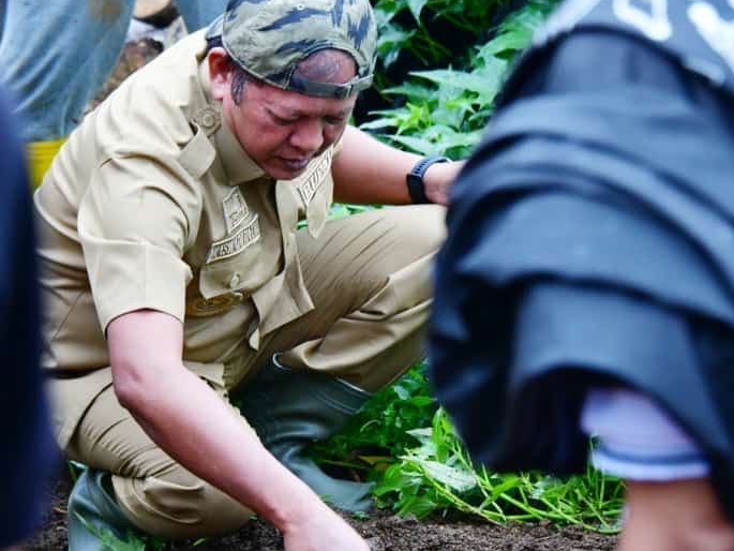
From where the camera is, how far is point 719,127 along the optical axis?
212 cm

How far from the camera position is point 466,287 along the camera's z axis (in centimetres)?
221

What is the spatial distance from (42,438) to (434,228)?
186 inches

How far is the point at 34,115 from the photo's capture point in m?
7.26

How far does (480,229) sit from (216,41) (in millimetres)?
3410

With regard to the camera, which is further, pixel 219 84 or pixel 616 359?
pixel 219 84

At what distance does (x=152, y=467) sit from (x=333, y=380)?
0.81 m

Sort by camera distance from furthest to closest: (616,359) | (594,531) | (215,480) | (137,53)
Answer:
(137,53) → (594,531) → (215,480) → (616,359)

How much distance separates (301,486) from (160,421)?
0.33 metres

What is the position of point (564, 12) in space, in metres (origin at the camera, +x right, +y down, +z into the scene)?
(0.16, -0.21, 2.34)

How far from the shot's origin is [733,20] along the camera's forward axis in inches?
85.2

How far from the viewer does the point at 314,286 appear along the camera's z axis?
6.53 m

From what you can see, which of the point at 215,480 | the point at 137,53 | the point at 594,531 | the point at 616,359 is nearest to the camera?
the point at 616,359

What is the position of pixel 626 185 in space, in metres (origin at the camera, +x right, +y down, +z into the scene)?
(0.18, -0.06, 2.04)

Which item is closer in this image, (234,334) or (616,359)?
(616,359)

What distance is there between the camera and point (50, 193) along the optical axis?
5.86 meters

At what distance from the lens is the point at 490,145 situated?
2212 millimetres

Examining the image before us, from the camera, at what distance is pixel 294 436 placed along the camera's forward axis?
6.41 meters

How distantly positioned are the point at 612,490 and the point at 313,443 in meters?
0.85

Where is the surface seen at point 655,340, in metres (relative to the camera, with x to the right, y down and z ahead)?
(0.20, 0.05, 2.00)

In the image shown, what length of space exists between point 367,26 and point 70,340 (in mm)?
1040

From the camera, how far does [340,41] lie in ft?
17.1

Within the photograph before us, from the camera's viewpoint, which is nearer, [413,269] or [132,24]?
[413,269]
